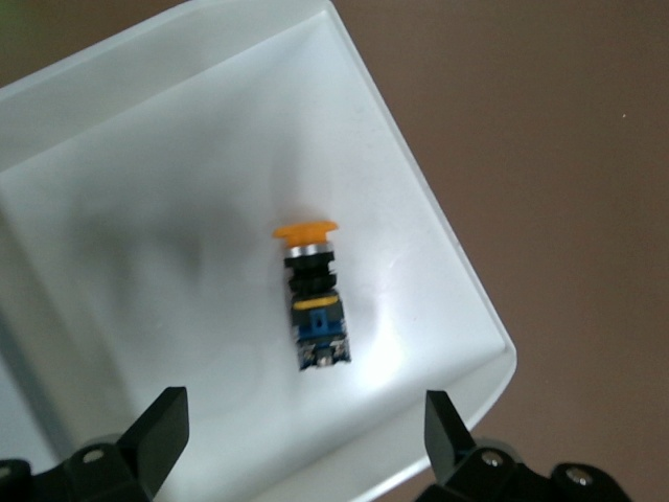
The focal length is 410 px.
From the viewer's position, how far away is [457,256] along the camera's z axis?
0.261 metres

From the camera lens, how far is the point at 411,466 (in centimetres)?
20.6

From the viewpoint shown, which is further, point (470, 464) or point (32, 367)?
point (32, 367)

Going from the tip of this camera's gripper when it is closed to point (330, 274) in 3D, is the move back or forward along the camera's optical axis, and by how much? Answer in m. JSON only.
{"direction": "forward", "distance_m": 0.070}

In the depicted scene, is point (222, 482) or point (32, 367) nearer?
point (32, 367)

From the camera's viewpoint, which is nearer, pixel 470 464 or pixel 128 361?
pixel 470 464

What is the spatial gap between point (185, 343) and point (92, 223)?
95 millimetres

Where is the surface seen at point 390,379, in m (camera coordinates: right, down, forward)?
(0.034, 0.081, 0.260)

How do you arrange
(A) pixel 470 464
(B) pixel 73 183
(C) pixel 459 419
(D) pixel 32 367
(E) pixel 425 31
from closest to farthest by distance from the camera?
(A) pixel 470 464 → (C) pixel 459 419 → (D) pixel 32 367 → (B) pixel 73 183 → (E) pixel 425 31

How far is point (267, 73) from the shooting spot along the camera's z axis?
0.835ft

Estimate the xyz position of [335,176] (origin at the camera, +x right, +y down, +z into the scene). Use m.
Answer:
(-0.001, -0.048, 0.257)

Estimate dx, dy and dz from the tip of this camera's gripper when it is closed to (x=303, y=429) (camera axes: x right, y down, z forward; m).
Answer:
(-0.011, 0.053, 0.093)

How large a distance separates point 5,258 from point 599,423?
0.584 m

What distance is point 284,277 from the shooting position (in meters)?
0.257

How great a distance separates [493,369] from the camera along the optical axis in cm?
25.8

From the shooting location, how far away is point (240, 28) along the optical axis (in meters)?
0.238

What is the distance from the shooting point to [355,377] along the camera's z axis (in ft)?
0.849

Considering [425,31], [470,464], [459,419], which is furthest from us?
[425,31]

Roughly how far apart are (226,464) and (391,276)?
15.9cm

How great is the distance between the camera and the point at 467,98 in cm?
44.8

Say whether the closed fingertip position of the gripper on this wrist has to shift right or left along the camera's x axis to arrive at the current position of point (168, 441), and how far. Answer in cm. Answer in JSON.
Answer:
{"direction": "left", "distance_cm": 4.5}

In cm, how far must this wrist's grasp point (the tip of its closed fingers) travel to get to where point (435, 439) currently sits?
5.4

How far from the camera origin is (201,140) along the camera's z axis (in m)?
0.253

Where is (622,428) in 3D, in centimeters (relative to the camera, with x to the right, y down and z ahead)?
(33.2, 20.4, 46.6)

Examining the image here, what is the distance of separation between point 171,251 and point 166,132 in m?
0.075

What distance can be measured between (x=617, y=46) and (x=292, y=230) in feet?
1.517

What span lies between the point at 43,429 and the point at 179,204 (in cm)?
14.5
